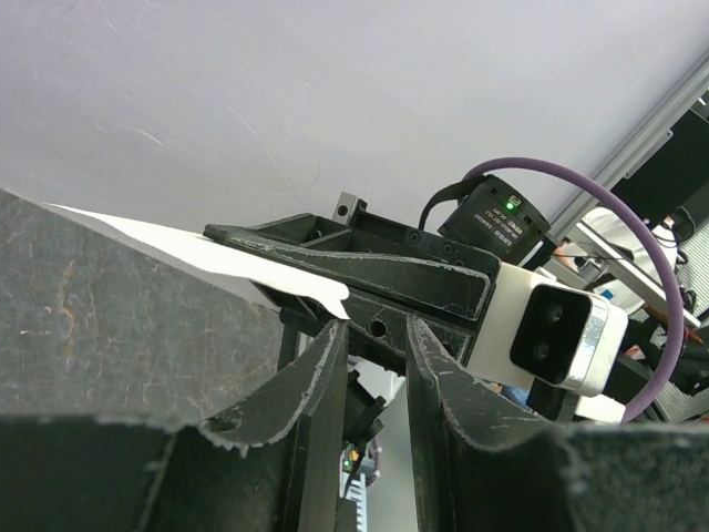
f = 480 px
- From the camera, how far is the point at (507, 452)? Reply in plain English.
- It's about 42mm away.
- Would you say the point at (460, 166) or the point at (439, 245) is farther from the camera? Reply in plain English.
- Probably the point at (460, 166).
- In this picture, how far from the camera is the point at (98, 226)? Reply in plain English.
- Roughly 793mm.
- The point at (18, 162) from the point at (593, 47), distance? Reply in plain English.
- The distance is about 903mm.
